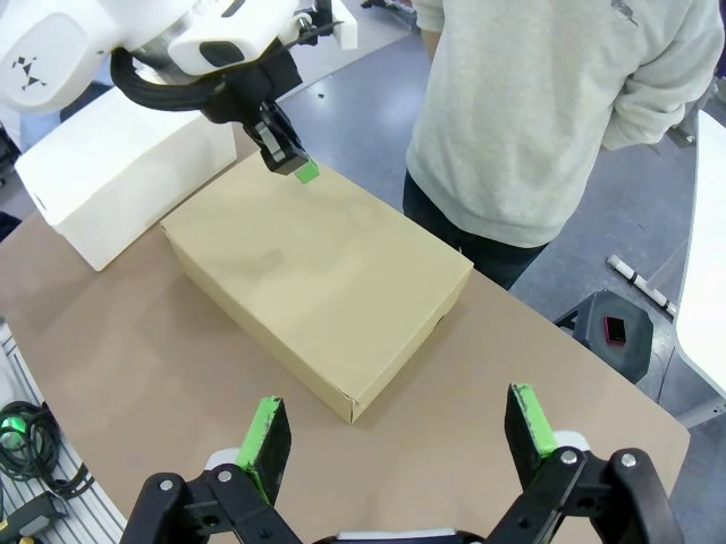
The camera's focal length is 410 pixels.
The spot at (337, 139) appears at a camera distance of 216.3 centimeters.
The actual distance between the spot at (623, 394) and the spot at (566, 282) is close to 122.4 centimeters.
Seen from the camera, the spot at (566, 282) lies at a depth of 161.5 centimeters.
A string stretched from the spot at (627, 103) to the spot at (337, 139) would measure 188.8 centimeters.
